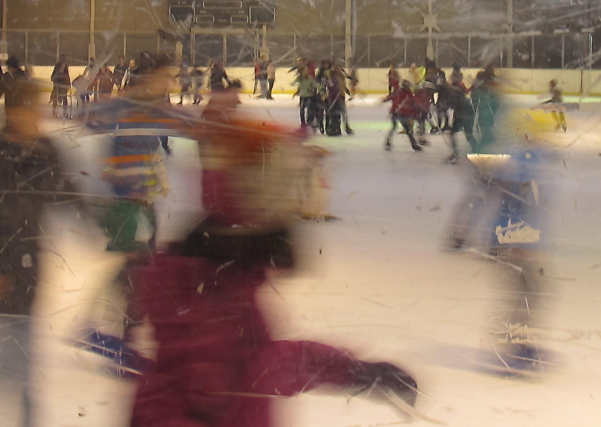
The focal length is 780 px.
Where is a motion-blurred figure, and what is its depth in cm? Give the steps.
Pixel: (513, 234)
Edges: (511, 115), (515, 373)
Span in the image = √((515 - 511)² + (373 - 115)²) = 258 px
Actual span ≈ 150.0 cm
Depth = focal length · actual span / span in the image = 780 · 150.0 / 258 = 453.5 cm
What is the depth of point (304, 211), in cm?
459.4
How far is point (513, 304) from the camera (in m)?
4.60
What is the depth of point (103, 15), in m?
4.51
